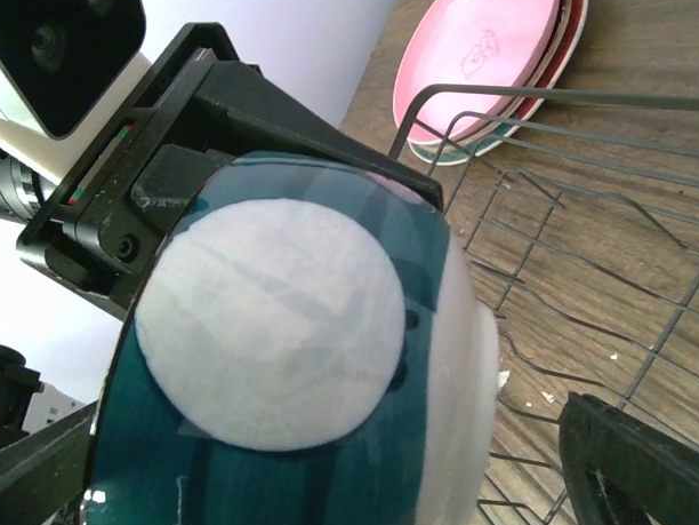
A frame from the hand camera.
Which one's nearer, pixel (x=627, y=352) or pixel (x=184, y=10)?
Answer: Pixel (x=627, y=352) is closer to the camera.
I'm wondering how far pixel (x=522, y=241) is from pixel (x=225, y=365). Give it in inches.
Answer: Somewhere around 13.5 inches.
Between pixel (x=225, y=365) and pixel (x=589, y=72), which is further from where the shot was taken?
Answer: The more distant is pixel (x=589, y=72).
